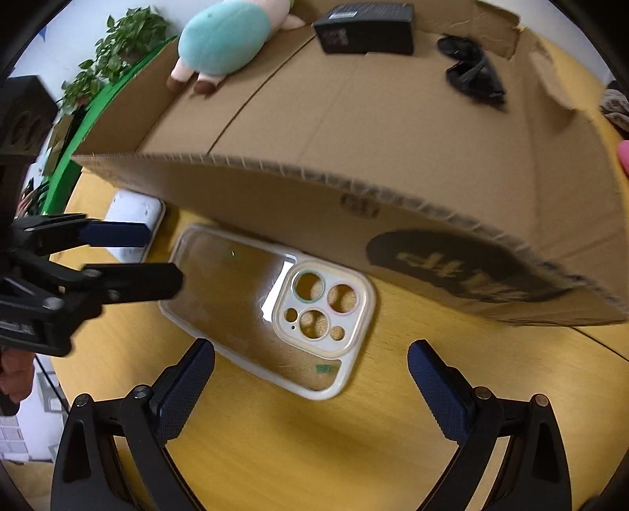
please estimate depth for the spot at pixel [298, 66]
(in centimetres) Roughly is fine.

Around 18 centimetres

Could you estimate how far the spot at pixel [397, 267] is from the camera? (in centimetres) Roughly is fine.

Around 9 centimetres

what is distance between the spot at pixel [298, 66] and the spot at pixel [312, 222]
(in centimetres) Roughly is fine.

Around 22 centimetres

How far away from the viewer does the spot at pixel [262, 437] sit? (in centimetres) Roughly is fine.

Around 13 centimetres

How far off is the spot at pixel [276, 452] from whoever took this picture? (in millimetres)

Around 122 millimetres

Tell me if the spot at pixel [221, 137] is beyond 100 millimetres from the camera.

Yep

